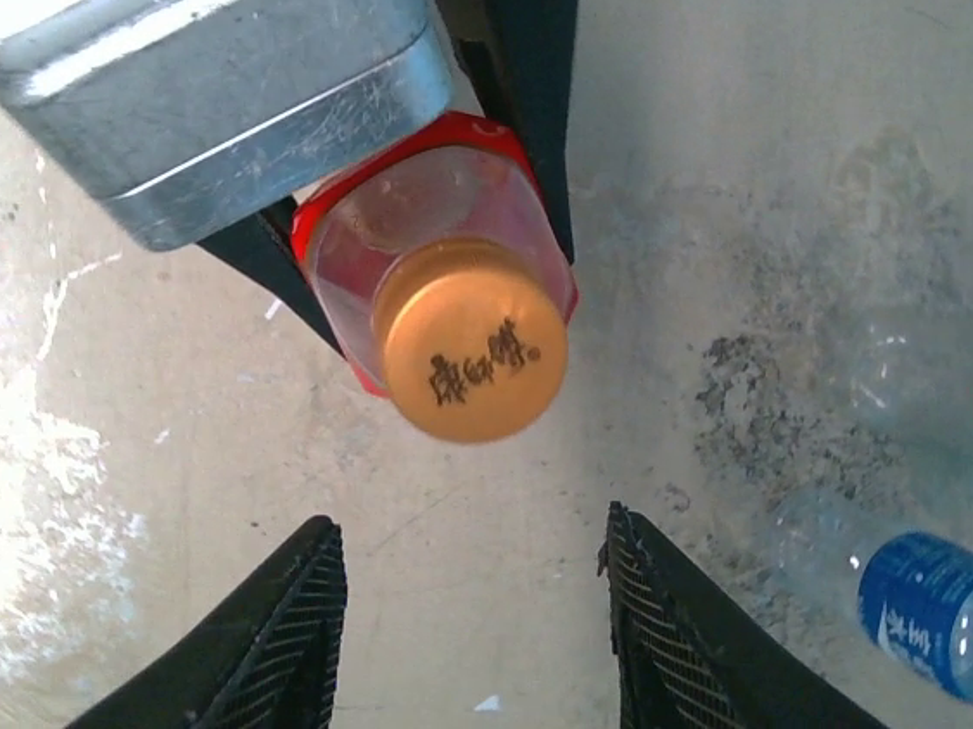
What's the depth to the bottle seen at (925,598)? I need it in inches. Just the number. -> 11.9
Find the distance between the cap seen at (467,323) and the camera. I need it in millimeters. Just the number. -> 97
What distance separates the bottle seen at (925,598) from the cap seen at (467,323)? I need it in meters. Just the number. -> 0.319
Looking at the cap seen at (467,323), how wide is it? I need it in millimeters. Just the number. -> 26
